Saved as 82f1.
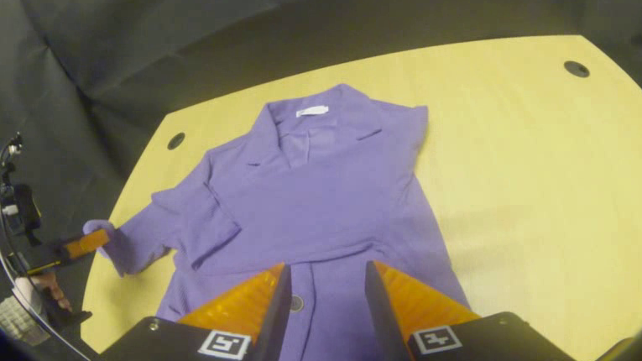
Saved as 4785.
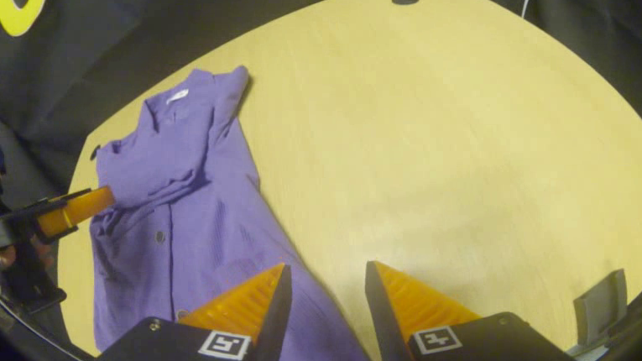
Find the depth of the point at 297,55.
About 41.2 centimeters
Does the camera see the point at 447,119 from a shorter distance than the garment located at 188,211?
Yes
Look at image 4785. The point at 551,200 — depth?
About 17.2 centimeters
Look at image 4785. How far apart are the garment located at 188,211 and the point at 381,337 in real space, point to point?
About 29.5 centimeters
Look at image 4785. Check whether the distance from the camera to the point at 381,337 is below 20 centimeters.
Yes
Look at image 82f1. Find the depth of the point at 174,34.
About 46.6 centimeters
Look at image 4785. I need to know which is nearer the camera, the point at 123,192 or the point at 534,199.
The point at 534,199
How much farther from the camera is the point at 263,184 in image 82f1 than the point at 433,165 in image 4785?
15.1 centimeters
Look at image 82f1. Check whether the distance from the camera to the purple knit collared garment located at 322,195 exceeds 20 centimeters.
Yes
